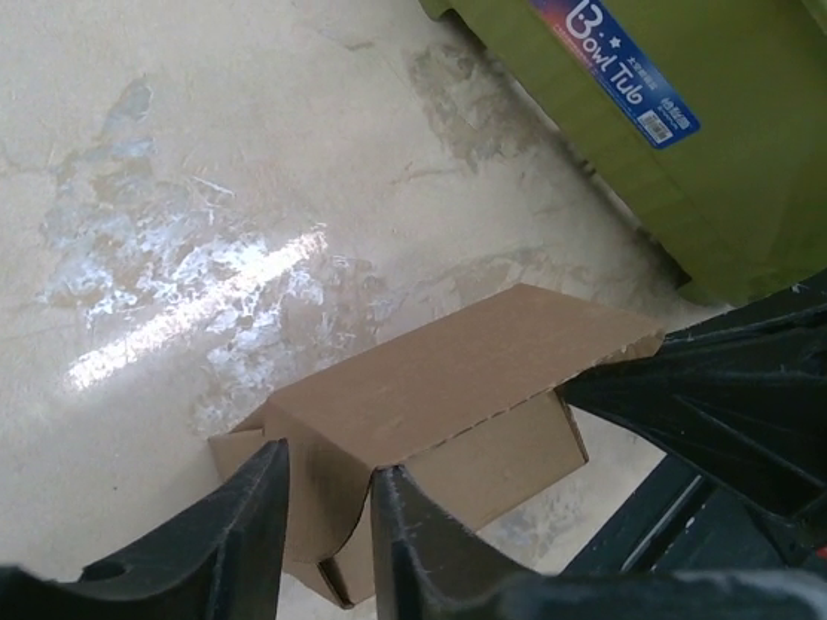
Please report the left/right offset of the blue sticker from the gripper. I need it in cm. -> 12.9cm to the right
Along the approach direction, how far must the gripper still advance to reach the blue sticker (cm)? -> Approximately 21.8cm
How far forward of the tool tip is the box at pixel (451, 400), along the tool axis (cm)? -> Approximately 1.5cm
